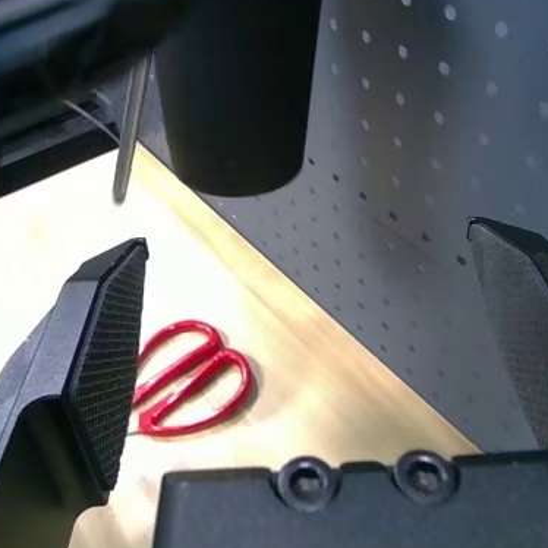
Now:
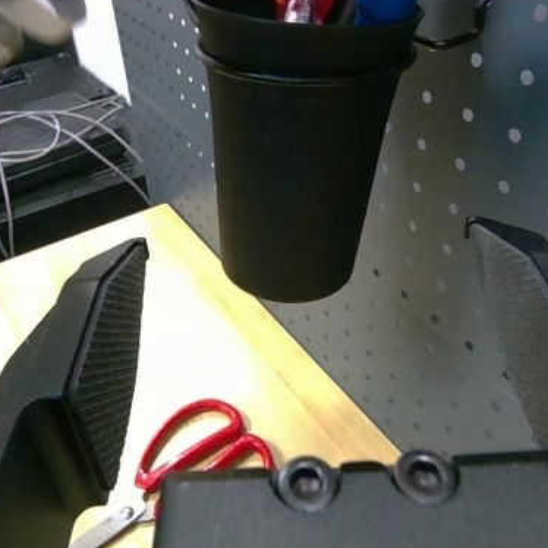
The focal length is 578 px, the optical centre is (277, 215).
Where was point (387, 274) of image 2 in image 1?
[345, 177]
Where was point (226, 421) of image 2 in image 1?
[204, 339]
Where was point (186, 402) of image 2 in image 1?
[165, 324]
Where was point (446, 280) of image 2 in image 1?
[399, 174]
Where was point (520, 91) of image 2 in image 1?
out of view
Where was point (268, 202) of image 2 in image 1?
[207, 90]
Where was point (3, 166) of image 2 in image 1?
out of view
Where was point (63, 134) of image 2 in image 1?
hidden
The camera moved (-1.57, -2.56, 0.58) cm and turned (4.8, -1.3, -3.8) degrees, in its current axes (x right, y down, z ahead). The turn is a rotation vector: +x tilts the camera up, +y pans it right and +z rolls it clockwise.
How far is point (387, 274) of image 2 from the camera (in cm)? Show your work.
Match in image 1: (345, 177)
Lens distortion: small
With the camera's turn undone = (345, 177) rotated by (-4.8, 1.3, 3.8) degrees = (359, 230)
Shift in y = 230 - 274 = -44 px
Pixels from centre = 230 - 215 = 15 px
Depth = (focal length × move down - pixels from centre × move ahead) / shift = (578 × (-2.56) - 15 × 0.58) / (-44) = (-1479.68 - 8.7) / (-44) = -1488.38 / (-44) = 33.8 cm
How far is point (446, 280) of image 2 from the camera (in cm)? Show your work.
Match in image 1: (399, 174)
Lens distortion: small
With the camera's turn undone = (399, 174) rotated by (-4.8, 1.3, 3.8) degrees = (413, 231)
Shift in y = 231 - 280 = -49 px
Pixels from centre = 231 - 215 = 16 px
Depth = (focal length × move down - pixels from centre × move ahead) / shift = (578 × (-2.56) - 16 × 0.58) / (-49) = (-1479.68 - 9.28) / (-49) = -1488.96 / (-49) = 30.4 cm
